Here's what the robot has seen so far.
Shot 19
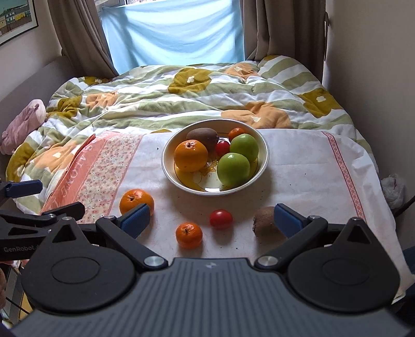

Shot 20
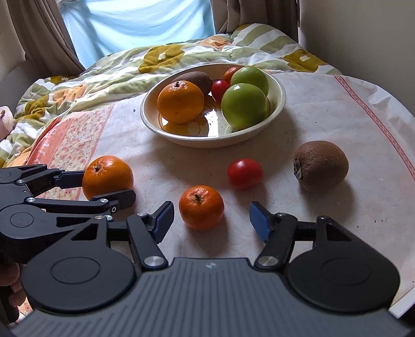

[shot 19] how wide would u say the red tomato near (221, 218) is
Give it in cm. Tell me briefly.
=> Just about 3.4 cm.
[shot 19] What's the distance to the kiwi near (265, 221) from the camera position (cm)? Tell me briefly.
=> Close to 24.0 cm.
